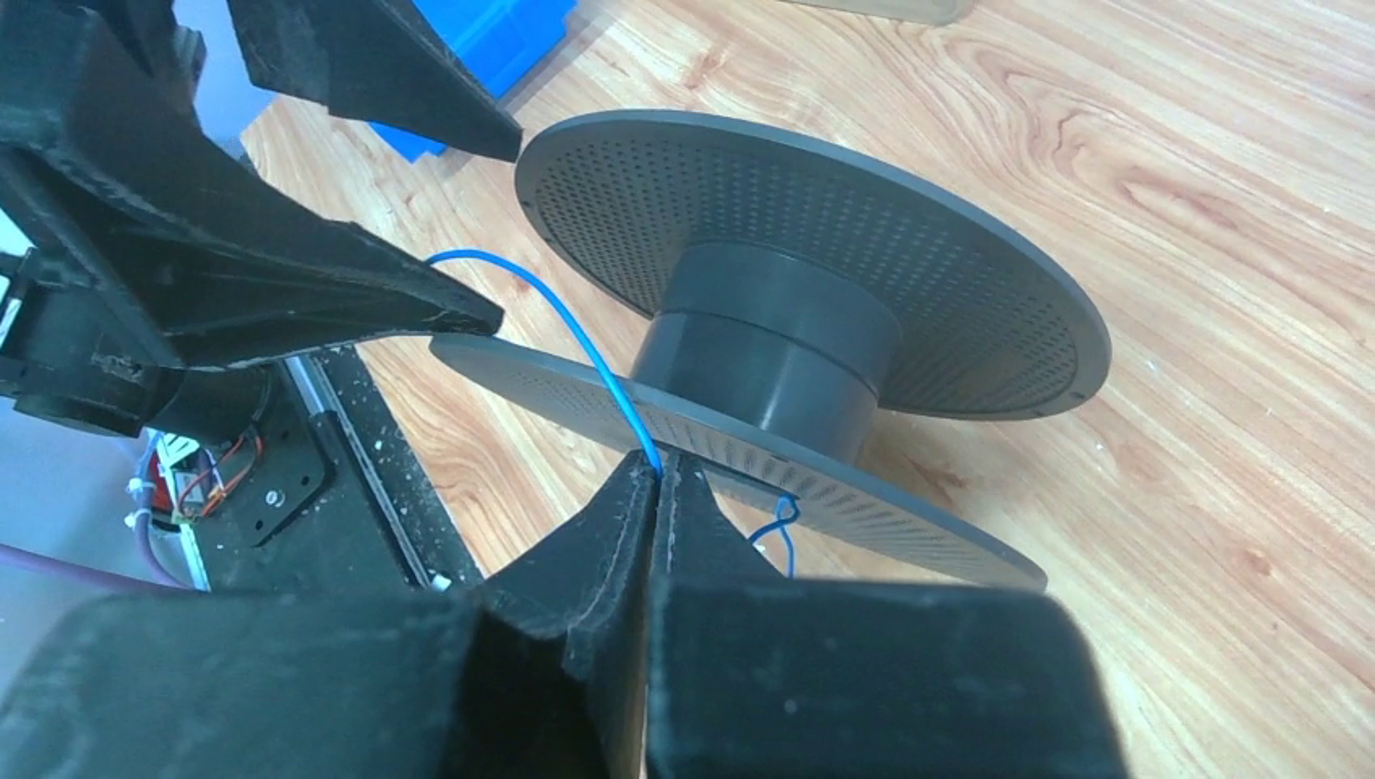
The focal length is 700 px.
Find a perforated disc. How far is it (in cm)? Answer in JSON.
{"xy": [642, 182], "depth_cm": 18.3}
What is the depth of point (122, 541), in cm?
46.5
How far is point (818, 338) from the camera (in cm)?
19.0
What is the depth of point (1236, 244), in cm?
28.7
